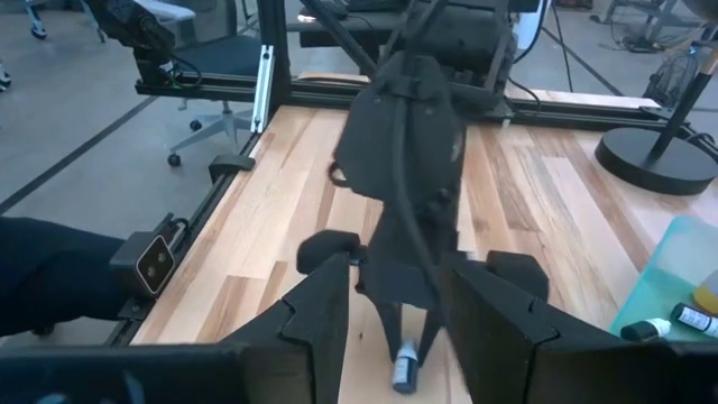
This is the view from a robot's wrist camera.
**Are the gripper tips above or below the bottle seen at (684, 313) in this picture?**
above

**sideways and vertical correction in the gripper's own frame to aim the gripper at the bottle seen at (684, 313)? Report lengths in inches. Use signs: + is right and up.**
11.7, -6.3

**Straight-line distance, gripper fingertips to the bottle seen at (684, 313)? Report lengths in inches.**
15.2

